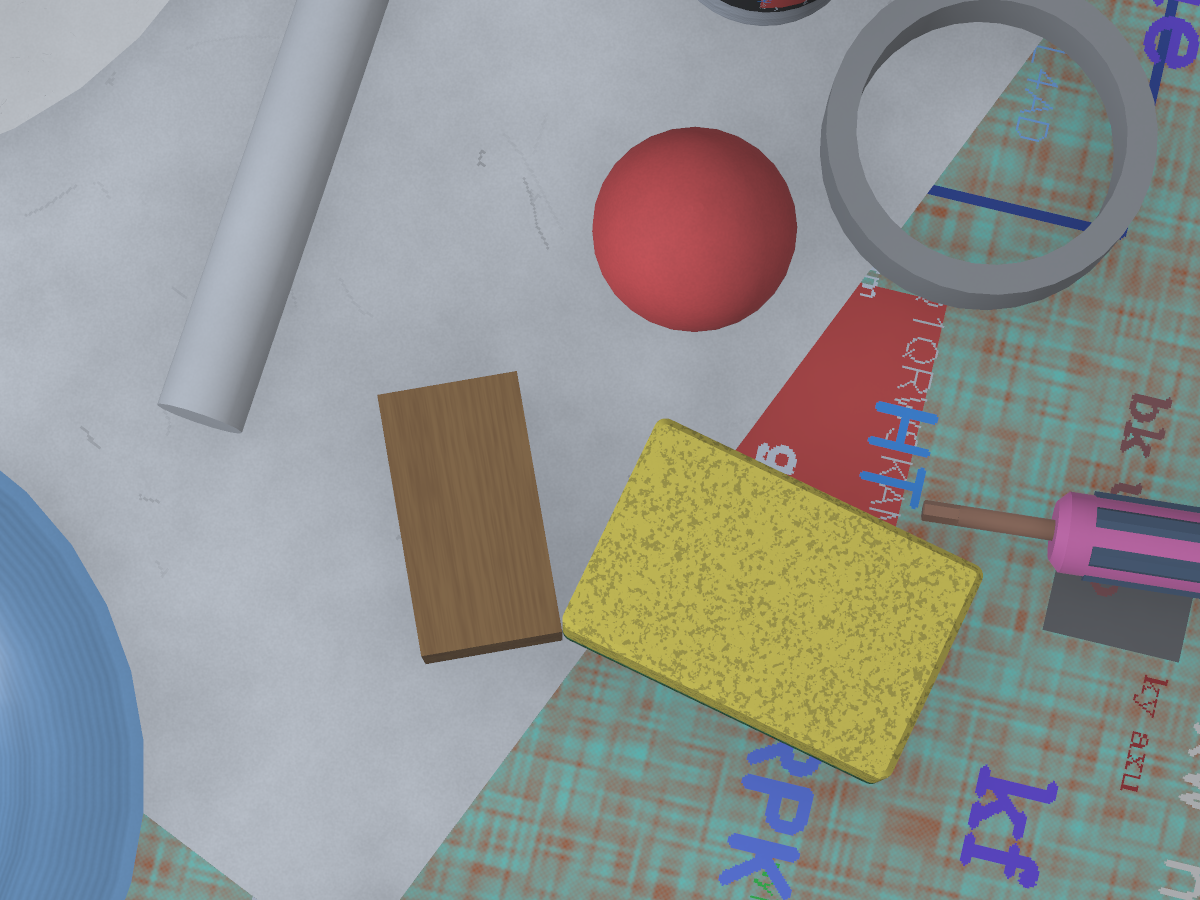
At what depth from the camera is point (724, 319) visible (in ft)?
3.031

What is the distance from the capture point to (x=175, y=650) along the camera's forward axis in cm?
94.4

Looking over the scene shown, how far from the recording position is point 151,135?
0.964 metres

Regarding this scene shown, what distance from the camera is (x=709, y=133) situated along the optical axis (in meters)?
0.921

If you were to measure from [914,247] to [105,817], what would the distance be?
0.273 m

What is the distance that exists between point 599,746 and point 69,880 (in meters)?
0.151

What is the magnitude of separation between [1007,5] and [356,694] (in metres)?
0.267

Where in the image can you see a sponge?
(771, 602)

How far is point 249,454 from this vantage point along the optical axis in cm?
95.2

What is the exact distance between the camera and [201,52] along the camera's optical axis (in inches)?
38.11

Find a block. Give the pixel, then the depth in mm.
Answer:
(470, 517), 921 mm

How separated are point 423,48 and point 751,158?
0.365 ft

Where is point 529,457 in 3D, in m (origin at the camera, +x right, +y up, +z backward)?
(-0.019, -0.002, -0.923)

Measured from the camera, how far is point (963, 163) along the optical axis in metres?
0.966

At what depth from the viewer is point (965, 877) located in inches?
36.93

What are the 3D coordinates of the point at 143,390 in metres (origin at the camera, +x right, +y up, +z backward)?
(-0.129, 0.017, -0.954)
